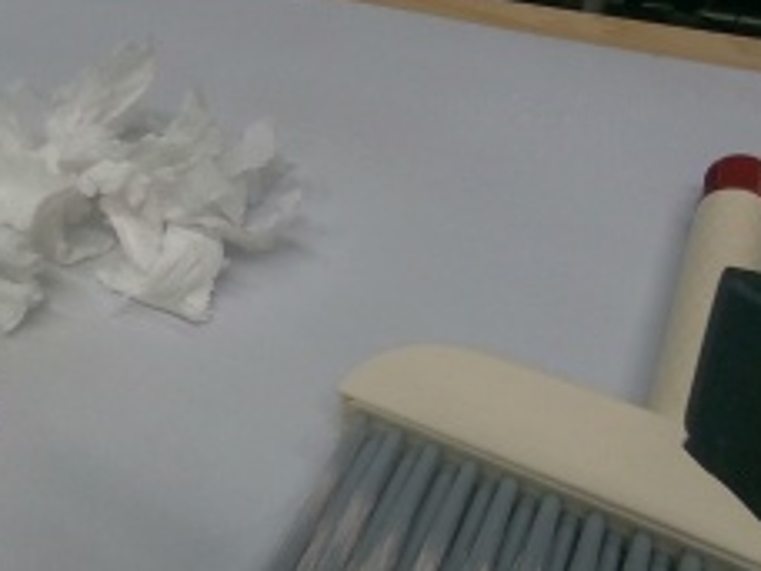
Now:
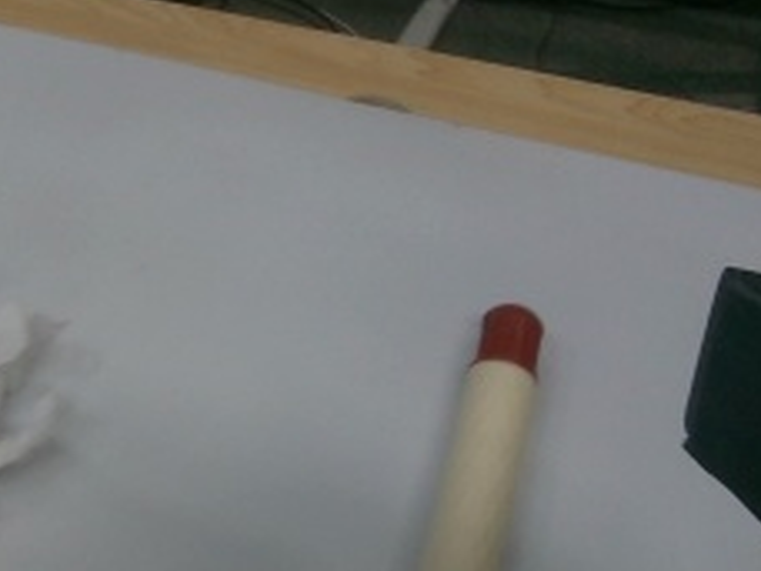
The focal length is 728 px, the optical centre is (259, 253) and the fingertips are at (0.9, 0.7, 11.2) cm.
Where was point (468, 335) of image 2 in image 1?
[687, 194]
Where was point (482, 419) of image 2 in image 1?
[720, 231]
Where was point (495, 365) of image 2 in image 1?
[732, 193]
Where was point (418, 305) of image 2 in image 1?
[633, 171]
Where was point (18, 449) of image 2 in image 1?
[268, 233]
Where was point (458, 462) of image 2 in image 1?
[695, 264]
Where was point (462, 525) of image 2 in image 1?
[704, 303]
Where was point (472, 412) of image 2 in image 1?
[708, 227]
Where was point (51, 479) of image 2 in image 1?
[290, 266]
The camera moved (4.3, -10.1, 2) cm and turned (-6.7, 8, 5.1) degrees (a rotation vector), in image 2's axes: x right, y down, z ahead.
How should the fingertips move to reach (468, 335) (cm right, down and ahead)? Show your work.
Match in image 1: (687, 194)
Lens distortion: small
Without the rotation = (687, 194) rotated by (6.7, -8, -5.1) degrees = (556, 82)
Parallax in y = 82 − 335 = -253 px
Pixels from centre = 82 − 253 = -171 px
Depth = (focal length × move down − pixels from centre × move ahead) ÷ parallax = (728 × (-10.1) − (-171) × 2) ÷ (-253) = (-7352.8 − (-342)) ÷ (-253) = -7010.8 ÷ (-253) = 27.7 cm
Right of the camera = (x − centre x) × depth ÷ focal length = (468 − 259) × 27.7 ÷ 728 = 8.0 cm
Down from the camera = (y − centre y) × depth ÷ focal length = (335 − 253) × 27.7 ÷ 728 = 3.1 cm
Offset = (right, down, depth) − fingertips = (8.0, 3.1, 27.7) − (0.9, 0.7, 11.2) = (7.1, 2.4, 16.5) cm
Between the fingers? no
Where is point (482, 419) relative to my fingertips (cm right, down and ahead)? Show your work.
Match in image 1: (720, 231)
Lens distortion: small
Without the rotation = (720, 231) rotated by (6.7, -8, -5.1) degrees = (586, 116)
Parallax in y = 116 − 419 = -303 px
Pixels from centre = 116 − 253 = -137 px
Depth = (focal length × move down − pixels from centre × move ahead) ÷ parallax = (728 × (-10.1) − (-137) × 2) ÷ (-303) = (-7352.8 − (-274)) ÷ (-303) = -7078.8 ÷ (-303) = 23.4 cm
Right of the camera = (x − centre x) × depth ÷ focal length = (482 − 259) × 23.4 ÷ 728 = 7.2 cm
Down from the camera = (y − centre y) × depth ÷ focal length = (419 − 253) × 23.4 ÷ 728 = 5.3 cm
Offset = (right, down, depth) − fingertips = (7.2, 5.3, 23.4) − (0.9, 0.7, 11.2) = (6.3, 4.6, 12.2) cm
Between the fingers? no
